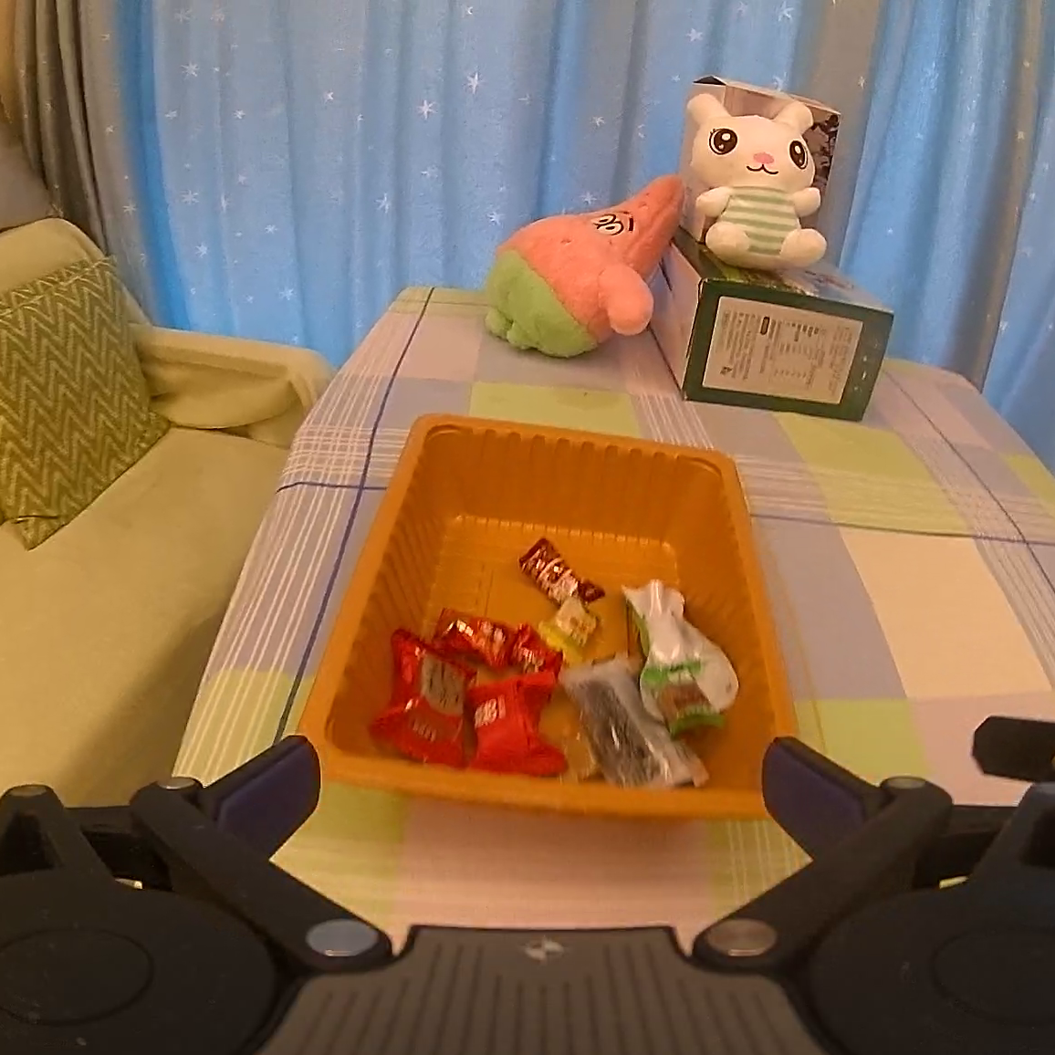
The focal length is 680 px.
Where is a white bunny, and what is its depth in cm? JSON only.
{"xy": [755, 162], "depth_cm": 52.1}
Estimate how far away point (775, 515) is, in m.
0.52
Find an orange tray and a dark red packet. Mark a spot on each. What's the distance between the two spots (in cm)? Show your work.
Orange tray: pixel (633, 512), depth ≈ 46.4 cm
Dark red packet: pixel (421, 723), depth ≈ 31.0 cm
Difference across the image ≈ 16.4 cm
Depth difference = 46.4 − 31.0 = 15.4 cm
Distance = √(difference across the image² + depth difference²) = √(16.4² + 15.4²) = 22.5 cm
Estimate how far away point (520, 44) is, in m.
0.72
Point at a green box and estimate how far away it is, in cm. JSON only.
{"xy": [740, 335], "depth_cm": 59.1}
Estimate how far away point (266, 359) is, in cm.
104.5
